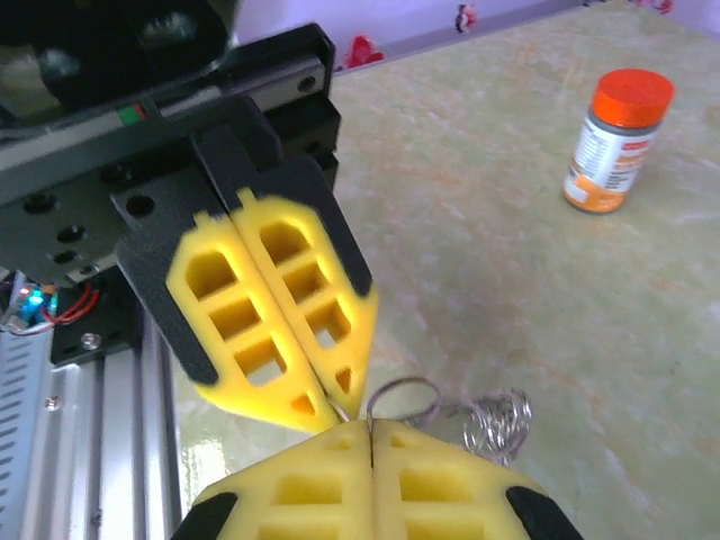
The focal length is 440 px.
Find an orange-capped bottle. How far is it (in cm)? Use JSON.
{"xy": [618, 141], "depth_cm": 32.7}
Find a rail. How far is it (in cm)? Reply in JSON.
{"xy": [101, 416], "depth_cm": 32.2}
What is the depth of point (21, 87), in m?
0.102
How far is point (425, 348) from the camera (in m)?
0.325
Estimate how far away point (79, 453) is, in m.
0.302
